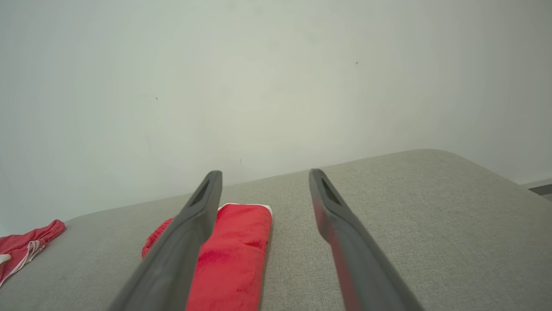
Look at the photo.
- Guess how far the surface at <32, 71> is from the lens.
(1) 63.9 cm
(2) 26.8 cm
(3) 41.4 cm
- (1)
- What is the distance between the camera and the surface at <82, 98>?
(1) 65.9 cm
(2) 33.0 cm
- (1)
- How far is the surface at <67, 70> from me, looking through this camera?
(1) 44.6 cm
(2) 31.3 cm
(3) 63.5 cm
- (3)
